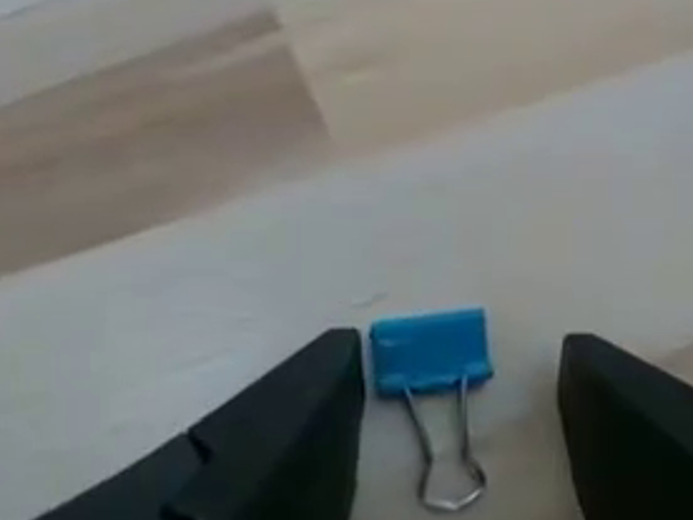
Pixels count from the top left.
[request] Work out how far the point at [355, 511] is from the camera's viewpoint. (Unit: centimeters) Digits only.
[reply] 10.1
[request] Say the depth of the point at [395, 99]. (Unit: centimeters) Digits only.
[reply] 12.0
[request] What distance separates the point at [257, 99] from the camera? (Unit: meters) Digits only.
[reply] 0.120
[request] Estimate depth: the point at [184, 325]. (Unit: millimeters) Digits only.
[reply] 108
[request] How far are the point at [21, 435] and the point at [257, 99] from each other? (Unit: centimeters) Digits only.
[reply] 5.6
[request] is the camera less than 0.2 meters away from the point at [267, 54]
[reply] Yes.
